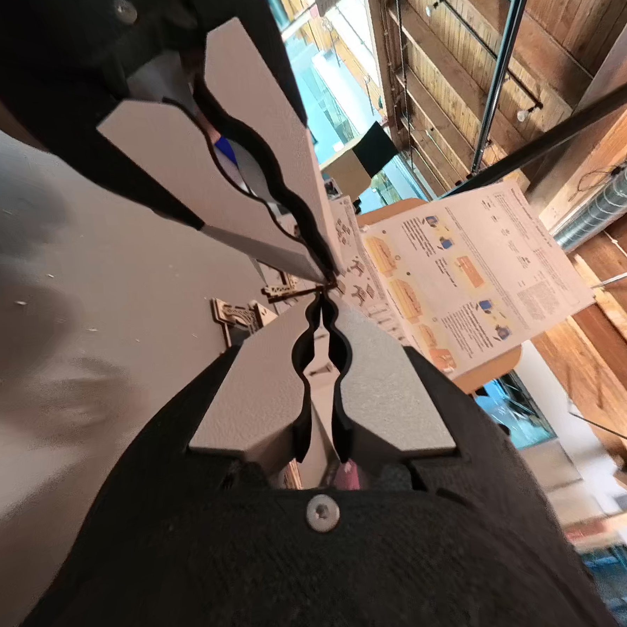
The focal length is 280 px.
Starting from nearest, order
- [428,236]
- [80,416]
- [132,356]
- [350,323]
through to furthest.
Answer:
[350,323], [80,416], [132,356], [428,236]

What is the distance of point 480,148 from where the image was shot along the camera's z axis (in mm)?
4167

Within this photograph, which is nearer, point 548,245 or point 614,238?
point 548,245

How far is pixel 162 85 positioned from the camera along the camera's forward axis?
0.113m

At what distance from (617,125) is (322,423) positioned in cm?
317.9

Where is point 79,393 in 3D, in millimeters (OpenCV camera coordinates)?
(-113, 39, 141)

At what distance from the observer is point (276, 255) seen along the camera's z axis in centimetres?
12.3

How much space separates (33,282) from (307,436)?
0.544 ft

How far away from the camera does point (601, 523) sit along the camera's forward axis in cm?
467.3

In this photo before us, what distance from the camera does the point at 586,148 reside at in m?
2.323

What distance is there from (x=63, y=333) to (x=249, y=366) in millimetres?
125

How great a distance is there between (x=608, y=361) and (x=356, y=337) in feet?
20.021

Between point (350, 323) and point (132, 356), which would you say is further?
point (132, 356)

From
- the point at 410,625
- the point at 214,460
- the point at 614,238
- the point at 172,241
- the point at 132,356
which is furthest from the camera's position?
the point at 614,238

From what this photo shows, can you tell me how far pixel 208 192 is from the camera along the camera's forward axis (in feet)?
0.349

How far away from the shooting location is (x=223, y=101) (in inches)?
4.06

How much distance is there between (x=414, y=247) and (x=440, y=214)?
91 mm

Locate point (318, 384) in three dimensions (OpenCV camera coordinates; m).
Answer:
(0.008, 0.091, 0.363)

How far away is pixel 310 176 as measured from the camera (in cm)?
12.0

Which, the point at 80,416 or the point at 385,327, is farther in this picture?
the point at 385,327

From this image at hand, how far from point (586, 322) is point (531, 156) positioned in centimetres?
513.8

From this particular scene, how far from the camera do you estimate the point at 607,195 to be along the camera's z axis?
215.2cm

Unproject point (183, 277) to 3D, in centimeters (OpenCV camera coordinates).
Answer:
(-11.6, -3.2, 26.0)
